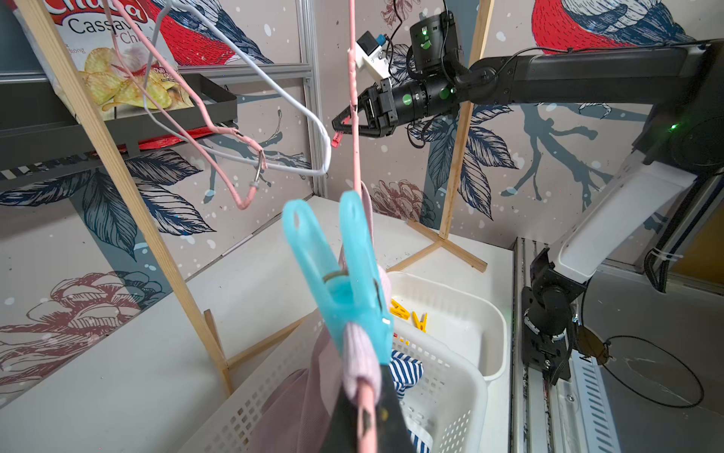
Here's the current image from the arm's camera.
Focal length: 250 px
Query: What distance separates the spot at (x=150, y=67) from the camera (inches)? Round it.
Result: 16 inches.
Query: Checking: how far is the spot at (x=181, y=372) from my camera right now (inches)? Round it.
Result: 17 inches.
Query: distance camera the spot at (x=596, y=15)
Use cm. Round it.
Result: 51 centimeters.
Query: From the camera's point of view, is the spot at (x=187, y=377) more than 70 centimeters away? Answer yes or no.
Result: No.
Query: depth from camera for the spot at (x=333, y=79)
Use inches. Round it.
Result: 33 inches.
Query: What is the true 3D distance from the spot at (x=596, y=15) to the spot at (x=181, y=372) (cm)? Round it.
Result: 102 centimeters.
